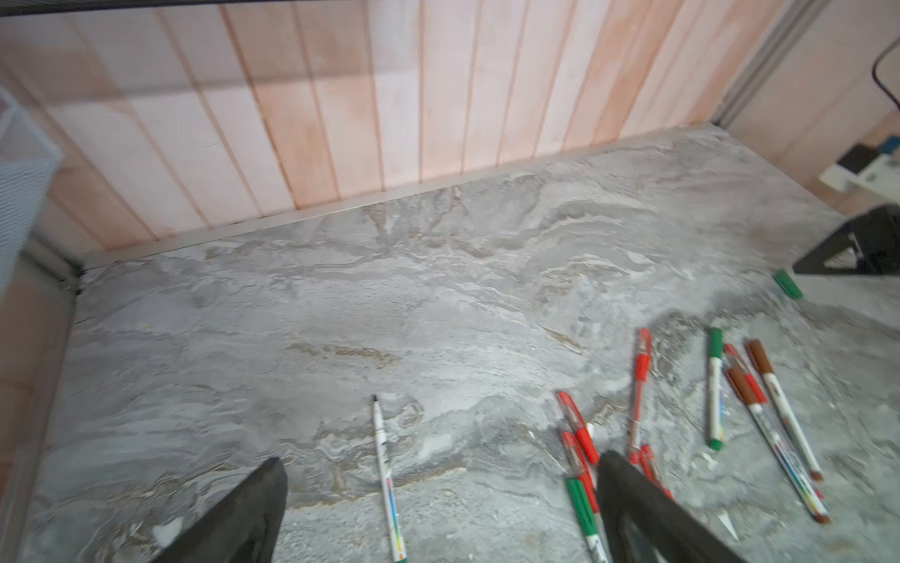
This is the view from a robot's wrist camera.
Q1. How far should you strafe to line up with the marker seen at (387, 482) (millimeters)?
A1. left by 47 mm

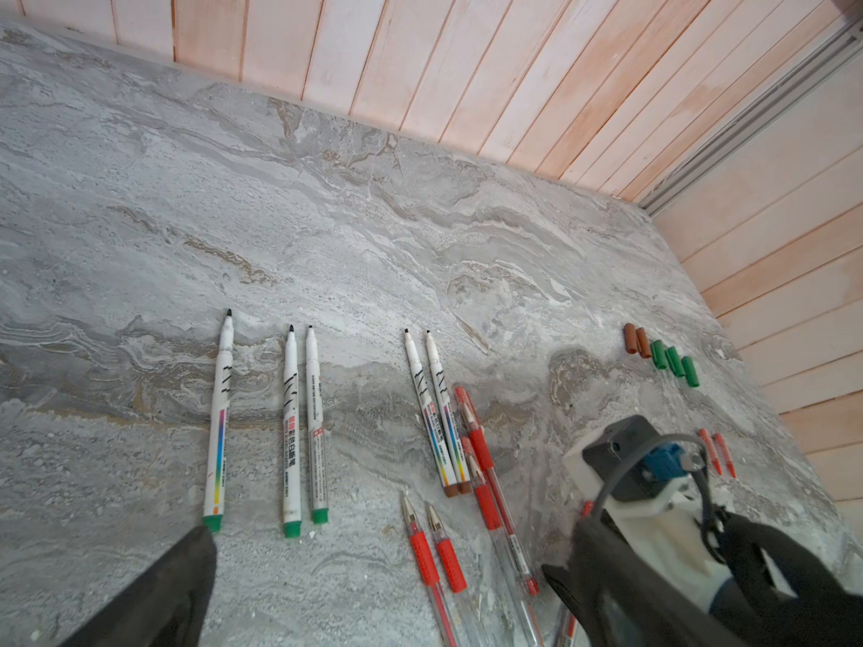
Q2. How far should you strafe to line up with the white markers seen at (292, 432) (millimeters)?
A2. left by 66 mm

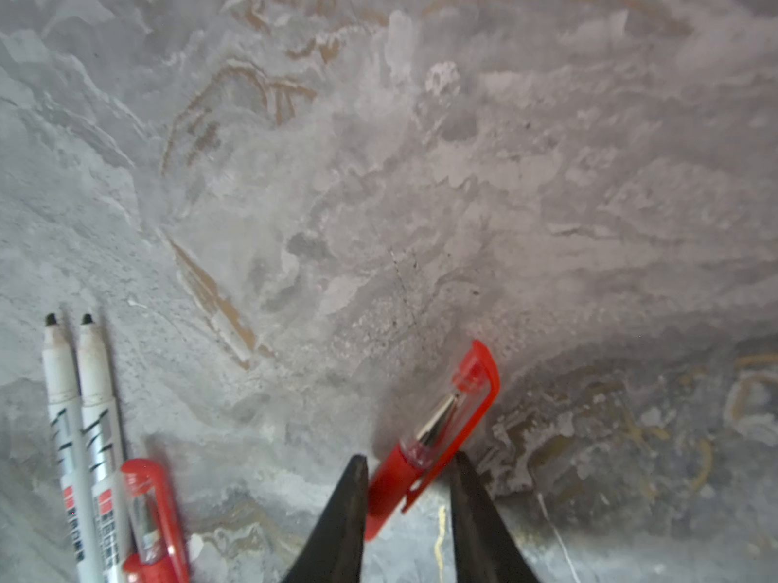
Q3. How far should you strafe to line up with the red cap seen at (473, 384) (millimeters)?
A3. right by 17 mm

